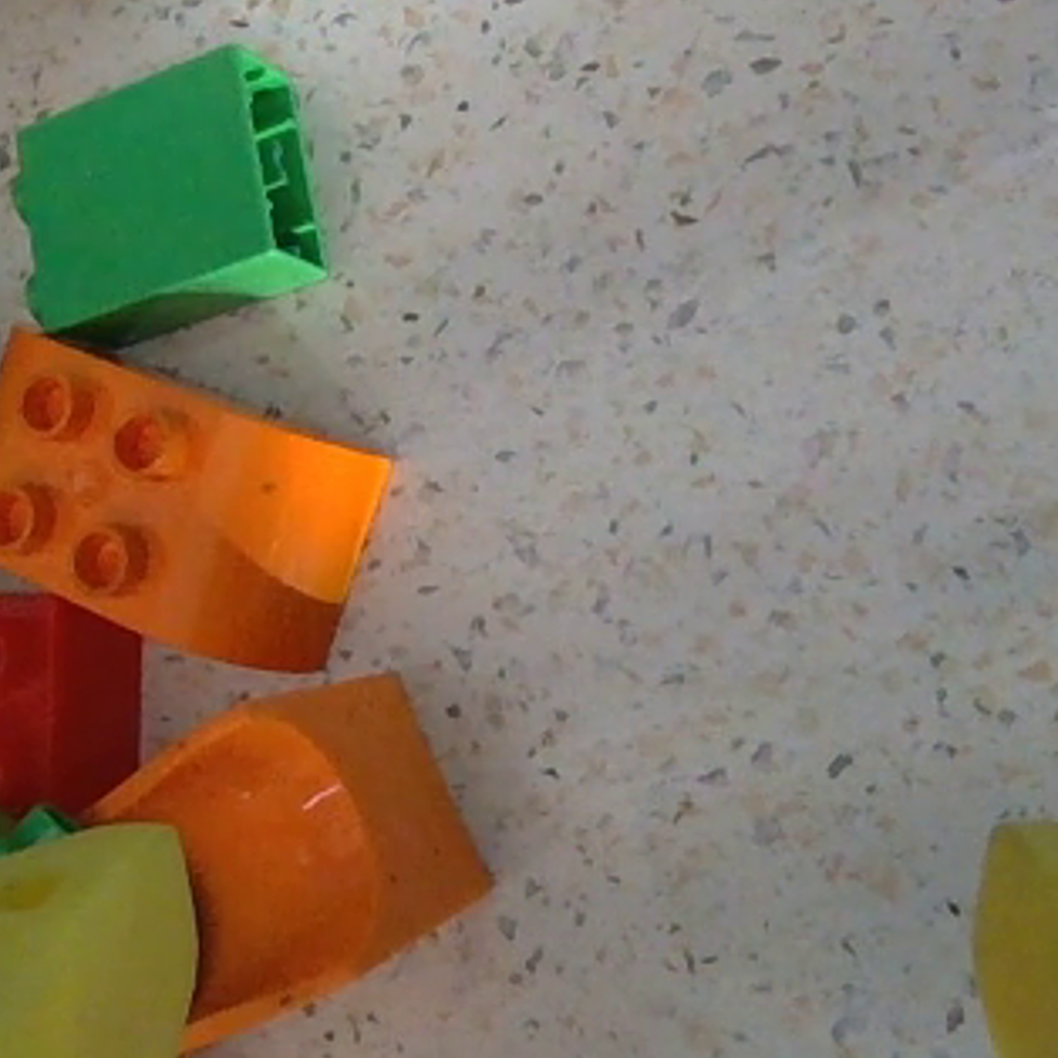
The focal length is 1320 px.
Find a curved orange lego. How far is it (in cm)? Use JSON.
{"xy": [328, 844], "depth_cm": 14.9}
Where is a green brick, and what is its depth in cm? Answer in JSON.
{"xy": [163, 193], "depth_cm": 18.0}
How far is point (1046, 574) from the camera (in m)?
0.15
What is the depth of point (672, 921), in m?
0.16
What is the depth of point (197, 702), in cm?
18.8
